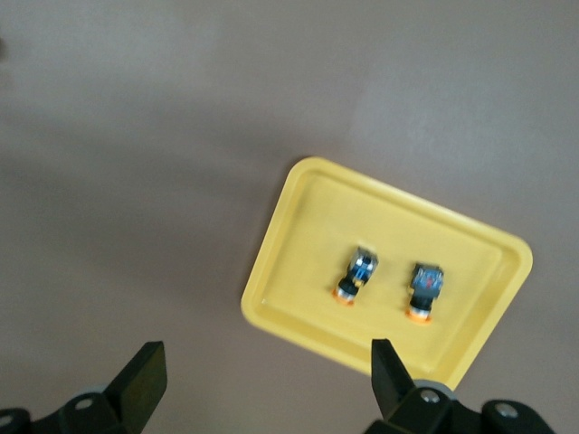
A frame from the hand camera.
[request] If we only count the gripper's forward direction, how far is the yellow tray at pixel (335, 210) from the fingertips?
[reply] 13.0 inches
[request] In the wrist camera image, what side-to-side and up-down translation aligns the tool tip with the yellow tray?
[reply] right by 2.9 inches and up by 1.3 inches
